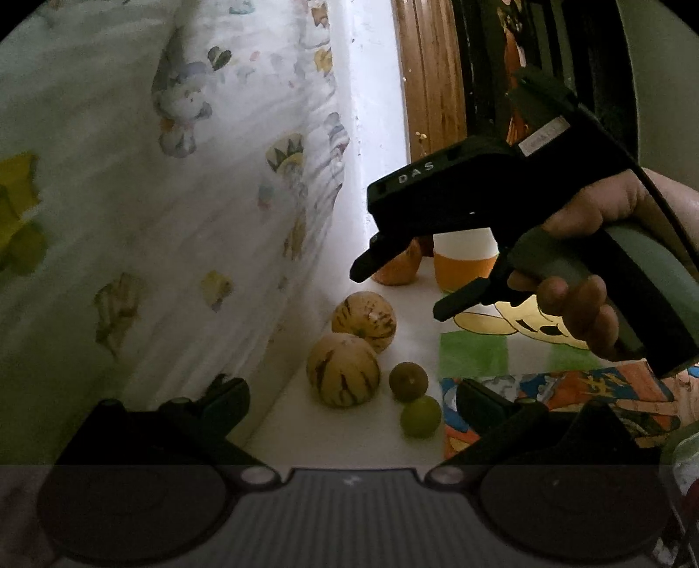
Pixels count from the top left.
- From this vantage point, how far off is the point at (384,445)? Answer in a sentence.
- The distance between the camera and the point at (384,445) comes out to 18.9 centimeters.
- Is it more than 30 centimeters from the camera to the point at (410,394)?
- nope
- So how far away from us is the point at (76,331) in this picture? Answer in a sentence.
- The depth of the point at (76,331) is 6.4 centimeters.
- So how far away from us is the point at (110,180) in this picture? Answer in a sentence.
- Seen from the camera, the point at (110,180) lies at a depth of 7.0 centimeters.
